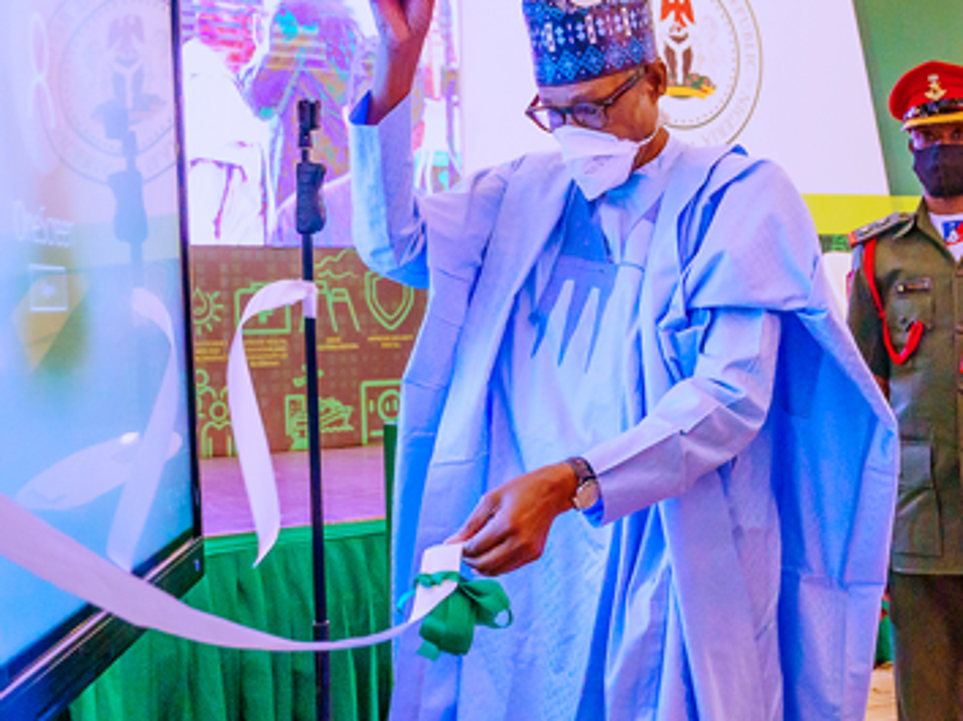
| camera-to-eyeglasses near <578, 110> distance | 5.2 ft |
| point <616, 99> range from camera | 5.1 ft |
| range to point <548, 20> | 5.2 ft |
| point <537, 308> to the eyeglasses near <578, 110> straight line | 0.8 ft |
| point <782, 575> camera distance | 5.1 ft |
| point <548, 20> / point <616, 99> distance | 0.4 ft |
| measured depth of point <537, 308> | 5.1 ft |
